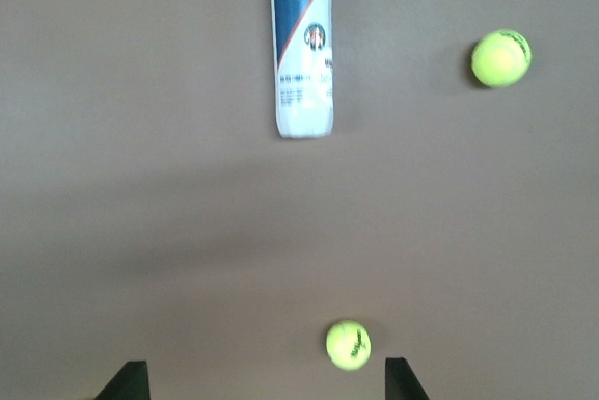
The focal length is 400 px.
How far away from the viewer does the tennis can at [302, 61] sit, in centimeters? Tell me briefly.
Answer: Around 47.5 centimeters.
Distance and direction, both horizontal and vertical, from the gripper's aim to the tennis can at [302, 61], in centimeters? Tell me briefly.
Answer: 2.4 centimeters to the right and 20.8 centimeters up, then it's aligned.
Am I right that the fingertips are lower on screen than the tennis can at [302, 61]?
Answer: Yes.
